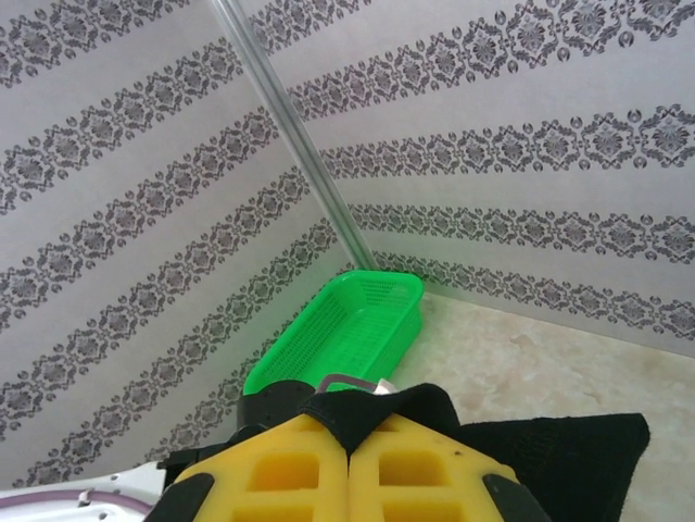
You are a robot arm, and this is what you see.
real distance pixel (50, 385) to pixel (646, 28) ... 0.91 metres
line length pixel (47, 286) to pixel (599, 186) ... 0.81 metres
estimated depth of pixel (646, 28) ... 0.39 metres
viewer distance to pixel (202, 400) ... 0.85 metres
